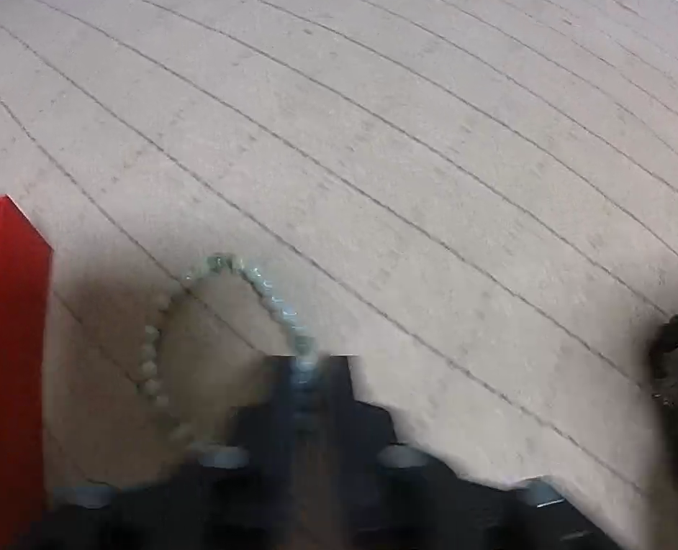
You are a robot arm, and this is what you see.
true distance the point at (459, 301) to the point at (24, 21) (centimetres)	31.6
excess range of the point at (43, 420) relative to the point at (391, 469) (centimetres)	3.5
the point at (459, 301) vs the point at (107, 101) farther	point at (107, 101)
the point at (389, 55) depth value (centimetres)	18.8
line length the point at (43, 420) to the point at (107, 101) (centimetres)	14.0
the point at (658, 143)–the point at (389, 55) distance (centimetres)	14.8
sensor-to-point at (658, 143) distance (centimetres)	17.9
